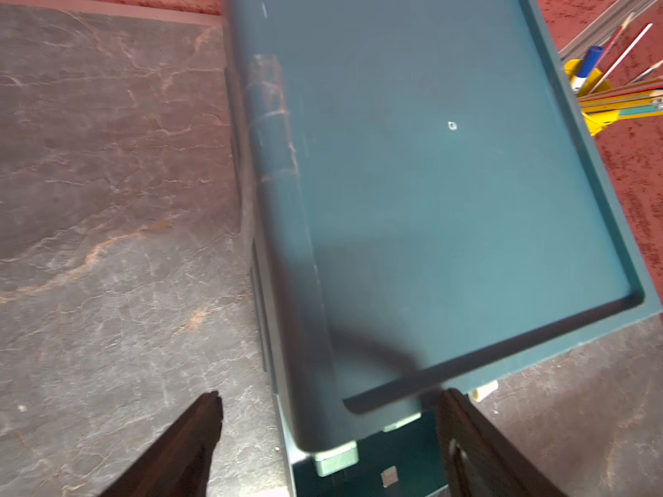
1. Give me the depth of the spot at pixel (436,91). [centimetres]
Close to 14 centimetres.
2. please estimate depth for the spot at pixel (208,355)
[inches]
Close to 11 inches.
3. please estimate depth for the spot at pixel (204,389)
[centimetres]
I'd estimate 27 centimetres.
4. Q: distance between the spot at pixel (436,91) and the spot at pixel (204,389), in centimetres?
30 centimetres
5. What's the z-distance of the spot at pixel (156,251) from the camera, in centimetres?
28 centimetres.
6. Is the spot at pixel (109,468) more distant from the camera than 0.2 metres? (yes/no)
yes
